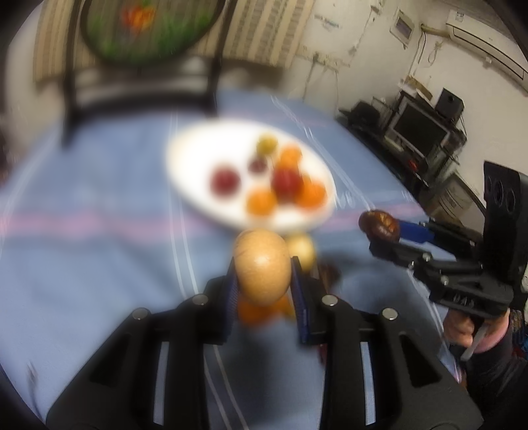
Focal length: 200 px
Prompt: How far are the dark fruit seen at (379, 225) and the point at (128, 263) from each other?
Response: 23.0cm.

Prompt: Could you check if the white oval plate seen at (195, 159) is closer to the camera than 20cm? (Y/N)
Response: N.

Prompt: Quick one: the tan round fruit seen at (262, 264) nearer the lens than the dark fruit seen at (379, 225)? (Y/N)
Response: Y.

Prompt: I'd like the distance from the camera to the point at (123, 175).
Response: 23.5cm.

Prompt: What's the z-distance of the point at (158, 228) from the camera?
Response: 20.2cm.

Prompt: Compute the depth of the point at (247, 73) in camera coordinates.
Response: 92.9cm.

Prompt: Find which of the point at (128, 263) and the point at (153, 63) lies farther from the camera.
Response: The point at (153, 63).

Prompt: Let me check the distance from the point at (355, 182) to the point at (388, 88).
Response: 144.3cm.

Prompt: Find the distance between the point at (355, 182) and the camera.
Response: 37.3cm.

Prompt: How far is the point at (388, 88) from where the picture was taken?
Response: 116.5cm.

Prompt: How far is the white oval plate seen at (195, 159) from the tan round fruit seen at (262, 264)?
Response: 23.7cm.

